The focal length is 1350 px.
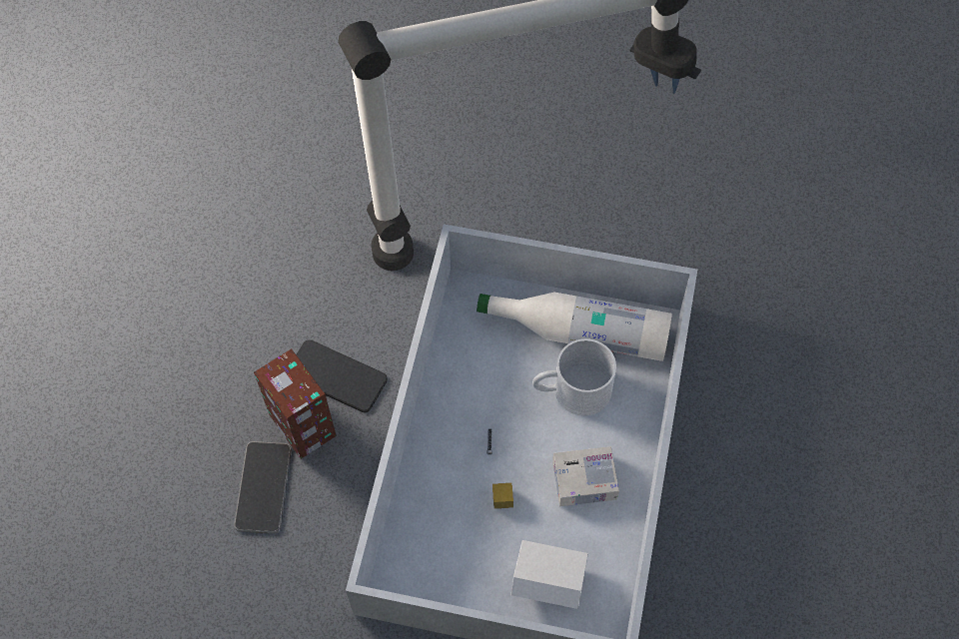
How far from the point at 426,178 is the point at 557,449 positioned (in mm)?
542

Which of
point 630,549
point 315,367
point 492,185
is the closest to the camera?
point 630,549

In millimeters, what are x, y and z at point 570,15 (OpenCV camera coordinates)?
(126, -421, 1871)

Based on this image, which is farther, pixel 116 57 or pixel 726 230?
pixel 116 57

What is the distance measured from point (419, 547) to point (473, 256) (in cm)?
47.6

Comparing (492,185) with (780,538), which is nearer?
(780,538)

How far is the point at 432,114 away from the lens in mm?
2362

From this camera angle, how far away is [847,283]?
219.6 centimetres

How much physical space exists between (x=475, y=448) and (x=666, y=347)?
34.8cm

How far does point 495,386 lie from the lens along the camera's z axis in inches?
83.18

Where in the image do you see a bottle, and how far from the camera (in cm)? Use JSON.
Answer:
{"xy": [586, 321], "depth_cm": 208.3}

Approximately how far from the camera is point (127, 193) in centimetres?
229.2

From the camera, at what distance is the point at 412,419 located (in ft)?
6.850

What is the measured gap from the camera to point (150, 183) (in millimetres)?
2301

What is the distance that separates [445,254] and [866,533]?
763mm

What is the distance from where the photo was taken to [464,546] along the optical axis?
6.536 feet

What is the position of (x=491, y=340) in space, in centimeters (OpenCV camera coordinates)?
(2.0, 3.4, 215.0)

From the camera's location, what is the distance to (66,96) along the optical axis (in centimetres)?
238.9
